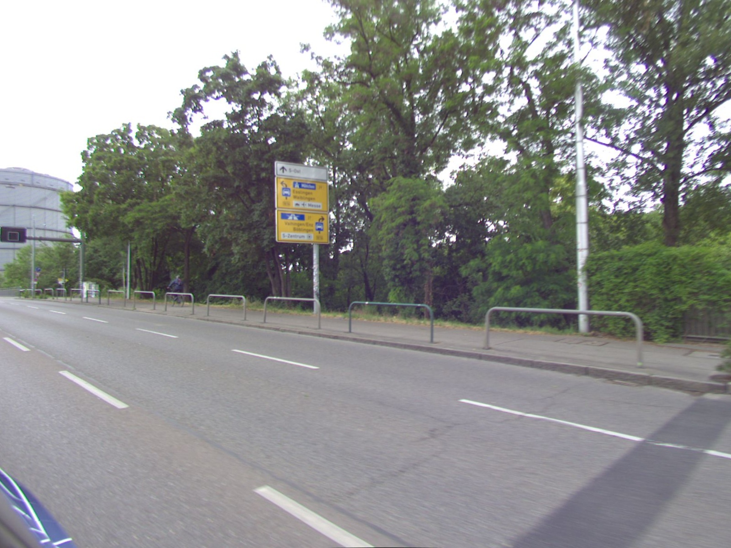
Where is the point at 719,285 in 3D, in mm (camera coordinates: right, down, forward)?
(7986, 247, 9891)

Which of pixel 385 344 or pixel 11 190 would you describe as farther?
pixel 11 190

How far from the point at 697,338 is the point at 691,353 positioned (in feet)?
7.22

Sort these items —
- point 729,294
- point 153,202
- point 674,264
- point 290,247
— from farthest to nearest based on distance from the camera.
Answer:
point 153,202, point 290,247, point 674,264, point 729,294

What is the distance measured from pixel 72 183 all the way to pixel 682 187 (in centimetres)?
3738

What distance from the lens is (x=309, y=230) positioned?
62.8 feet

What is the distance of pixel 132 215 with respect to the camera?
28.3m

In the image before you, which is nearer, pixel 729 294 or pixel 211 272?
pixel 729 294

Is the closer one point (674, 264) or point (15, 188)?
point (674, 264)

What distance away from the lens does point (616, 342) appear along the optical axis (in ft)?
32.9

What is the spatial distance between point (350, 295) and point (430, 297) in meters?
27.4

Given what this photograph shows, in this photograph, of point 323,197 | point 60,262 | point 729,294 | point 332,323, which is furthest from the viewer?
point 60,262

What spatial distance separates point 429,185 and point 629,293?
7795 millimetres

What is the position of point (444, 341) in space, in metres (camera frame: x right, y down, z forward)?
(1.86, 1.54, 10.62)

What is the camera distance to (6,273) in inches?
3061

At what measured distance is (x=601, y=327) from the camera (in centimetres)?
1220

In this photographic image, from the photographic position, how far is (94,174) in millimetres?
29453

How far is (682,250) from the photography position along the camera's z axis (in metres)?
10.5

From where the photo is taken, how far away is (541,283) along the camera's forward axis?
13.7m

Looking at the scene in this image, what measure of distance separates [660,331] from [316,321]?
34.3 ft

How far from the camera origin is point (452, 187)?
25.8 meters

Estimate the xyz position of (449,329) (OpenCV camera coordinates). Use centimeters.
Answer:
(242, 155, 1297)

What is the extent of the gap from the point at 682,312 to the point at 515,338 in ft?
13.0
